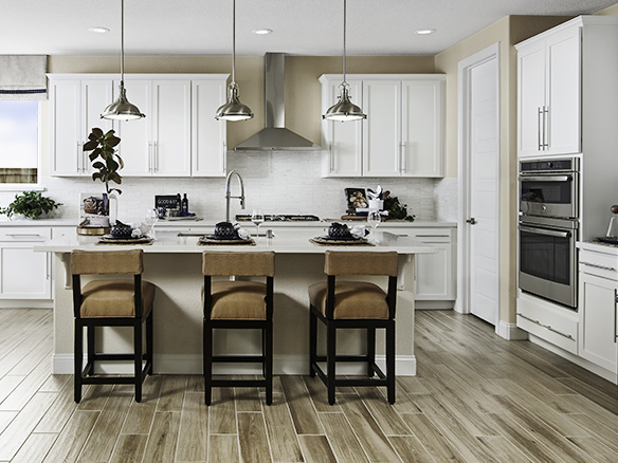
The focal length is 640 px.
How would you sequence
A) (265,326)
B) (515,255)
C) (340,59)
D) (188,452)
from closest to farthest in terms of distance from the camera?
1. (188,452)
2. (265,326)
3. (515,255)
4. (340,59)

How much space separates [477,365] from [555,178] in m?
1.46

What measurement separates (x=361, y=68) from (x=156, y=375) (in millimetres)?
4195

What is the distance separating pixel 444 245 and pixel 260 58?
273cm

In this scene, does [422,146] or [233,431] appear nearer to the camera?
[233,431]

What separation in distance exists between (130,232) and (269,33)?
2613 millimetres

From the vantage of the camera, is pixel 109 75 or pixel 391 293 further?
pixel 109 75

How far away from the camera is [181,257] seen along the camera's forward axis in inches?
167

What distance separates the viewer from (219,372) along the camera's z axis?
431 centimetres

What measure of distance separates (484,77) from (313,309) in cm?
319

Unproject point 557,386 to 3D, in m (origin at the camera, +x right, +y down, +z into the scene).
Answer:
(1.54, 0.97, 4.46)

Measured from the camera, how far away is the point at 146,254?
4.13 meters

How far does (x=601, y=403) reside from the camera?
4166 mm

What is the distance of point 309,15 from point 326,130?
1.78 m

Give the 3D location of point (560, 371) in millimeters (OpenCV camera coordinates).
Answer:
(1692, 948, 4826)

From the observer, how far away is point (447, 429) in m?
3.58

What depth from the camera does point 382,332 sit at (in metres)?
4.50

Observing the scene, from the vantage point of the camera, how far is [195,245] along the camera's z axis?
4.07 m

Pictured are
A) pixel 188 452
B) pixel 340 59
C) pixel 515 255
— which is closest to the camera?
pixel 188 452

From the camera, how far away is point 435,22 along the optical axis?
559 centimetres

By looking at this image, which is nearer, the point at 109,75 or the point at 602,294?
the point at 602,294

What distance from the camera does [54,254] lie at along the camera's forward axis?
4.08 metres

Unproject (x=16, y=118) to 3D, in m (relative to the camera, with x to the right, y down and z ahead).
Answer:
(-3.16, -1.21, 6.46)
